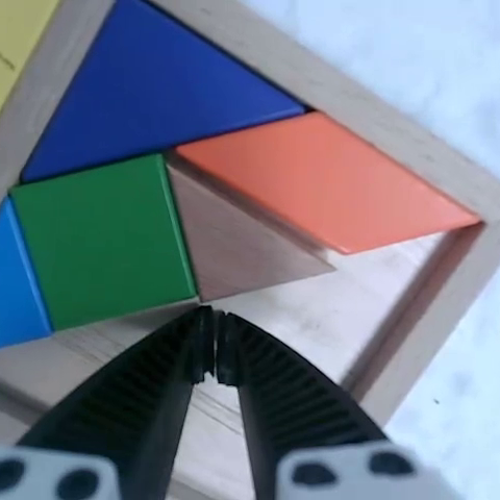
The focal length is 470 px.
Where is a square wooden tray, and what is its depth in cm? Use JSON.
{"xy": [438, 306], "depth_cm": 12.1}
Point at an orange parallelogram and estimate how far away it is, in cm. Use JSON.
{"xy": [328, 177], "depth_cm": 11.2}
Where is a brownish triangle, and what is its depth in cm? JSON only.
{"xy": [240, 245], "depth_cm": 11.3}
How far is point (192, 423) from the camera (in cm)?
12.9
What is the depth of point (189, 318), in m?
0.117
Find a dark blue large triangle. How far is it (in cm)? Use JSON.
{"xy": [152, 94], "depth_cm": 10.7}
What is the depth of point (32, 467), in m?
0.070
